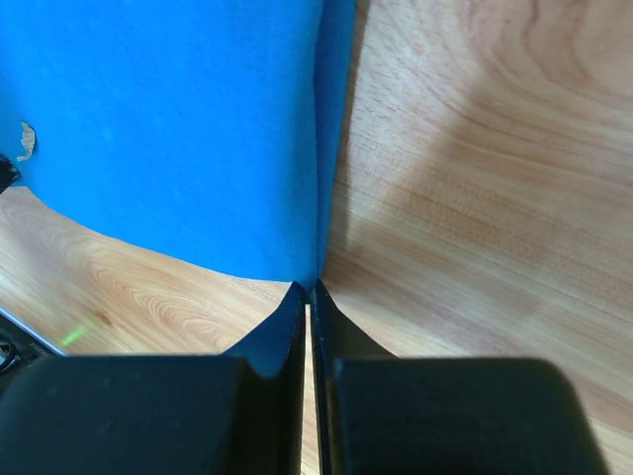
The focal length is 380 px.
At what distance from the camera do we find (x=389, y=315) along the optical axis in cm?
13.9

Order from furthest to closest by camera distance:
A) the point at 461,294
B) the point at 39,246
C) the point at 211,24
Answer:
the point at 39,246 → the point at 461,294 → the point at 211,24

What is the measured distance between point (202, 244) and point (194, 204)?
0.018 meters

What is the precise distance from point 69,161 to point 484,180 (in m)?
0.155

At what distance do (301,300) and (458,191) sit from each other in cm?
5.5

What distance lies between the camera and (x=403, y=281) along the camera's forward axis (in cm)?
12.9

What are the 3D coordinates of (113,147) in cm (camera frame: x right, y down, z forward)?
(-7.2, -3.2, 13.8)

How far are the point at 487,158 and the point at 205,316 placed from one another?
0.159 meters

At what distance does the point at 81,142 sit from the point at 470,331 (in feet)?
0.514

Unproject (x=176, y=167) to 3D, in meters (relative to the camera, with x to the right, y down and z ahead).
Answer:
(-0.046, -0.023, 0.130)

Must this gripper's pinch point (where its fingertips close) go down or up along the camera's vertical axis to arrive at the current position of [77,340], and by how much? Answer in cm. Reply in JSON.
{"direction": "down", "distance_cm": 7.0}

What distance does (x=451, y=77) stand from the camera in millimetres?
91

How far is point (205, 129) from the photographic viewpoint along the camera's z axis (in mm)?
116

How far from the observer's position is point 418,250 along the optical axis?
12.0cm

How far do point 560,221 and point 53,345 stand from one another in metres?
0.432

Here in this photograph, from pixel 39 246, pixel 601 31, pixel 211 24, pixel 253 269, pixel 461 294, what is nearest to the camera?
pixel 601 31

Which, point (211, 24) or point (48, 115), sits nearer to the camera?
point (211, 24)

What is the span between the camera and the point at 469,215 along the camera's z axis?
0.348 ft

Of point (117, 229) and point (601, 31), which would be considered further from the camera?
point (117, 229)

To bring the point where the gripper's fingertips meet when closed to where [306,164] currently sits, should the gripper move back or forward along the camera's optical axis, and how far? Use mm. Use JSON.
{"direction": "back", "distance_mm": 39}

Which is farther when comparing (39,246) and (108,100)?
(39,246)

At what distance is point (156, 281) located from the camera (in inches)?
8.19

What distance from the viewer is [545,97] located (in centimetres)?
8.4

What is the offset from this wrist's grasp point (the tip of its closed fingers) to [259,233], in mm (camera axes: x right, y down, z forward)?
(-17, -21, -19)

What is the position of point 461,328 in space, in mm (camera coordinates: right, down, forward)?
(50, 31, 127)

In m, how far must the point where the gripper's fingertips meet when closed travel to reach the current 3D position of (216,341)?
0.089

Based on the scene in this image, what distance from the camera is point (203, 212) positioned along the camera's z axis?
13.6cm
